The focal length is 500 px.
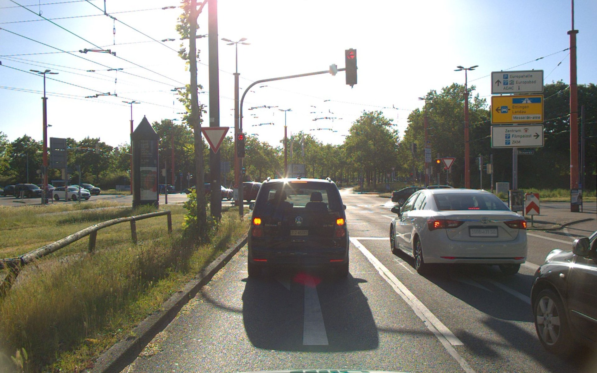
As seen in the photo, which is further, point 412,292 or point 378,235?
point 378,235

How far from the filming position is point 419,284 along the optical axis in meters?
7.86

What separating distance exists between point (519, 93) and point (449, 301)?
1756cm

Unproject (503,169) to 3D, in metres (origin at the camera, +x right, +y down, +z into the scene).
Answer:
(27.98, -1.90, 70.32)

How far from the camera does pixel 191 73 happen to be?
40.1 ft

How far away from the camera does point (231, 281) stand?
8041 millimetres

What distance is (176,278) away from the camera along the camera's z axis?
754cm

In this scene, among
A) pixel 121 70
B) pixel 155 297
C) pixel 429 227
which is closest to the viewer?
pixel 155 297

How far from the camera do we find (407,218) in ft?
33.9

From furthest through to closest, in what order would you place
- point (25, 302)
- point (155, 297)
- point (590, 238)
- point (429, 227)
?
point (429, 227)
point (155, 297)
point (25, 302)
point (590, 238)

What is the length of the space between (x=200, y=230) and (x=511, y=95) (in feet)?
53.8

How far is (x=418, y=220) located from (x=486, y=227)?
53.6 inches

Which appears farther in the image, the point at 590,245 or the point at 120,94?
the point at 120,94

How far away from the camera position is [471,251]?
318 inches

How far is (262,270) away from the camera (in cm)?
846

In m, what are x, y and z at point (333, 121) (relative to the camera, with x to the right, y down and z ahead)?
(2.16, -4.28, 36.51)

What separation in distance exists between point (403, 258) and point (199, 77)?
645cm

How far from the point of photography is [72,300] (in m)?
5.19

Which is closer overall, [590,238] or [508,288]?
[590,238]

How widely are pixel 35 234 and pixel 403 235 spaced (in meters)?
10.2

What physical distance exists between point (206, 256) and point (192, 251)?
1.01ft

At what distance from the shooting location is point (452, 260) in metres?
8.14

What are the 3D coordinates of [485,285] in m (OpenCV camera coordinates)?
(2.81, 1.51, 7.78)
